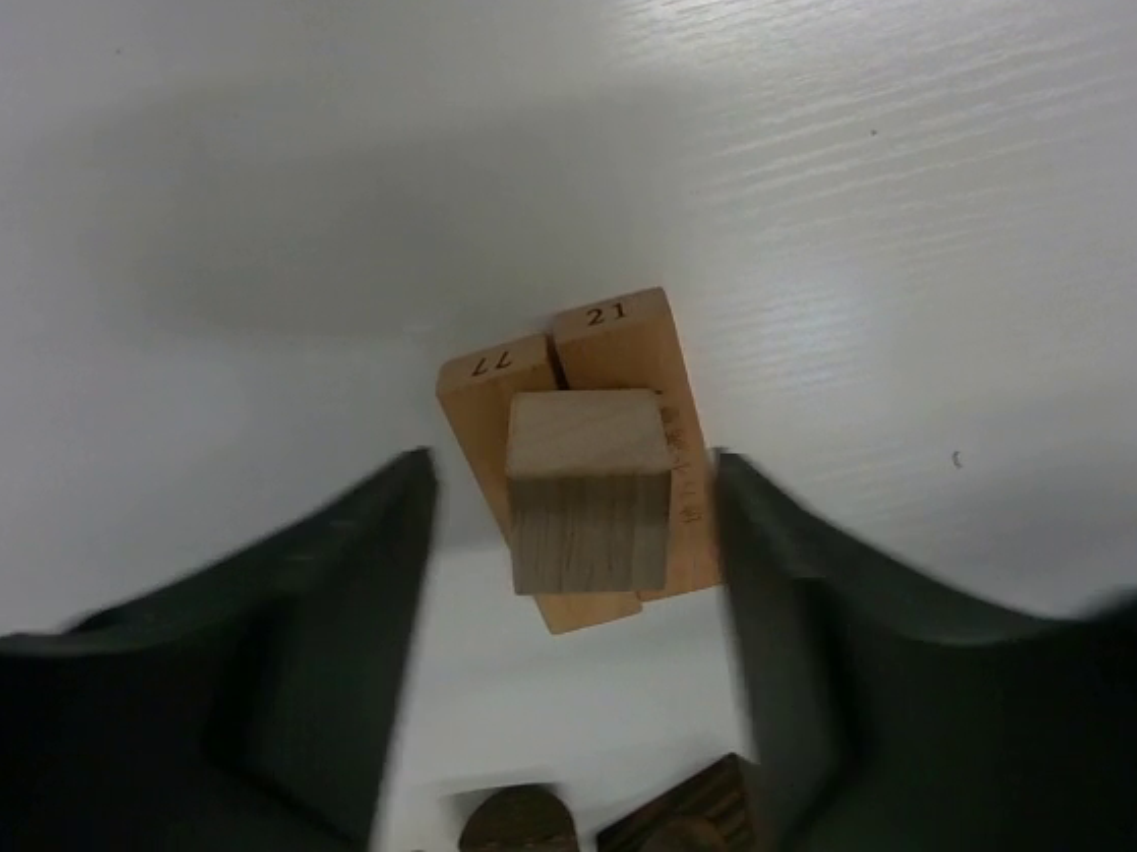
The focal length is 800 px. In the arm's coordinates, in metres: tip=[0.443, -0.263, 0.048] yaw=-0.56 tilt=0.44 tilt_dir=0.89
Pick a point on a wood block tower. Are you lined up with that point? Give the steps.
Wood block tower: at (588, 466)
Going straight down, the gripper lands at: (569, 464)
Gap right in the picture ≈ 0.003 m
Gap up in the picture ≈ 0.004 m
Picture right, in the arm's axes = (cos(yaw), sin(yaw)) = (cos(-0.56), sin(-0.56)) = (0.847, -0.531)
Picture up, in the arm's axes = (-sin(yaw), cos(yaw)) = (0.531, 0.847)
Move = gap right × picture right + gap up × picture up = 0.003 × (0.847, -0.531) + 0.004 × (0.531, 0.847) = (0.005, 0.002) m
New position = tip + move = (0.443, -0.263) + (0.005, 0.002) = (0.448, -0.261) m
Distance to move = √(0.005² + 0.002²) = 0.005 m
Lined up (within 0.02 m)? 0.005 < 0.02, so yes
